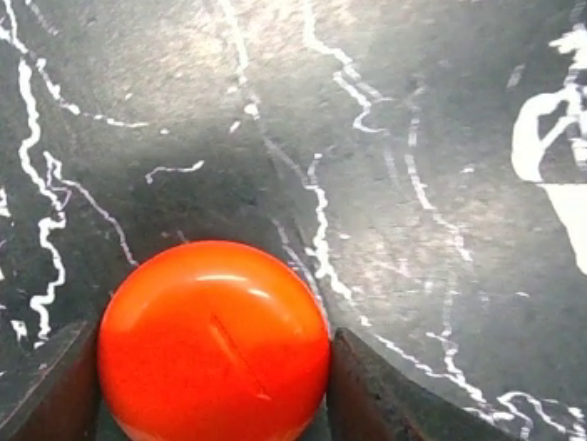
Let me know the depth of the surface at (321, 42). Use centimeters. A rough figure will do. Approximately 15 centimeters
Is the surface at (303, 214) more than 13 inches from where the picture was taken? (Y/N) N
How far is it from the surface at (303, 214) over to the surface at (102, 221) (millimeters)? Approximately 46 millimeters
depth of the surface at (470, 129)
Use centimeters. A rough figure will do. Approximately 16 centimeters
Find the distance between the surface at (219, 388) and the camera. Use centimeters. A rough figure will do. Approximately 13 centimeters
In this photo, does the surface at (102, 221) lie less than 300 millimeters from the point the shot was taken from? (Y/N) Y
